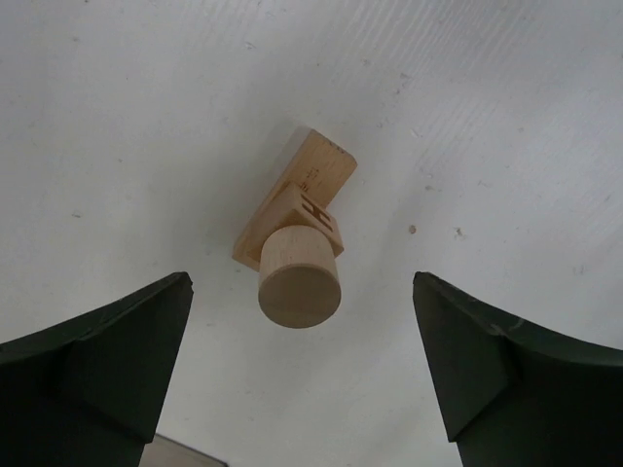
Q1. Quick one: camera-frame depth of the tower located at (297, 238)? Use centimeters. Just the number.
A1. 14.5

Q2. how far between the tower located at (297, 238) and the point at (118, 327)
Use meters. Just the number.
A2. 0.069

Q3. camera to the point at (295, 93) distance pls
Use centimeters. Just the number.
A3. 17.0

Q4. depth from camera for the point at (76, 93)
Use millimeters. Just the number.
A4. 162

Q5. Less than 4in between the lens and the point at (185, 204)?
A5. No

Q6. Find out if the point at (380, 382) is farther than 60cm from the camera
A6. No

